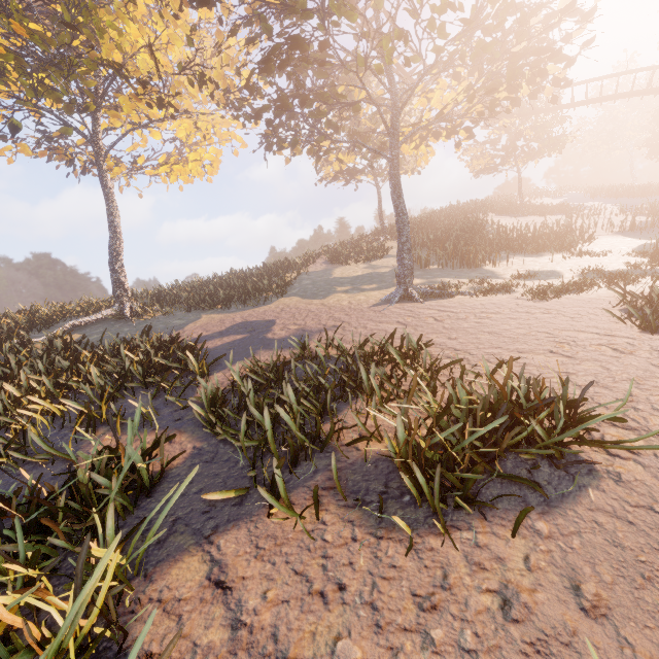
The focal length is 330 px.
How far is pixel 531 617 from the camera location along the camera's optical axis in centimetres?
279

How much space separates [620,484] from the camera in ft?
13.0

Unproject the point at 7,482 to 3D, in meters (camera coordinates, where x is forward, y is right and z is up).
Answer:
(5.30, -5.18, -2.46)

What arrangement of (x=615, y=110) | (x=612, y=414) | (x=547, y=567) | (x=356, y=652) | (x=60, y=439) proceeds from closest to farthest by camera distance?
1. (x=356, y=652)
2. (x=547, y=567)
3. (x=612, y=414)
4. (x=60, y=439)
5. (x=615, y=110)

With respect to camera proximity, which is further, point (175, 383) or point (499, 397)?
point (175, 383)

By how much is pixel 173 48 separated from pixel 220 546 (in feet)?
69.0

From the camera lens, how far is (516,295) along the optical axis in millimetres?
13477

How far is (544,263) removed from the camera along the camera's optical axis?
60.2 feet

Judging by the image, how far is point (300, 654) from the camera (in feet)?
8.63

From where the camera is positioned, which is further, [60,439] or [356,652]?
[60,439]

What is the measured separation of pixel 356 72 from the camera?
41.6ft

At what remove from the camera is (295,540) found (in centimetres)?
362

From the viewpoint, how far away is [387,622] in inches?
110

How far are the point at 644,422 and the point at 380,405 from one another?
3919mm

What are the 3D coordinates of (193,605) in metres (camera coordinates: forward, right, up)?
(3.06, -1.27, -2.57)

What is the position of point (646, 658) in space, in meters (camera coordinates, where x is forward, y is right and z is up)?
(2.53, 2.43, -2.52)

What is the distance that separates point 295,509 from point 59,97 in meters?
18.5

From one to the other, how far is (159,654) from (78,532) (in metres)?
2.20

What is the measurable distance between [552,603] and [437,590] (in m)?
0.97

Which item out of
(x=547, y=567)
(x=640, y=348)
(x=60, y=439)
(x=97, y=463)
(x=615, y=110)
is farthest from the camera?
(x=615, y=110)

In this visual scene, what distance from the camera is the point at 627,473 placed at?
4.10 meters

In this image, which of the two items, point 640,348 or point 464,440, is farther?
point 640,348

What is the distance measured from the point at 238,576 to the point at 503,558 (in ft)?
8.60
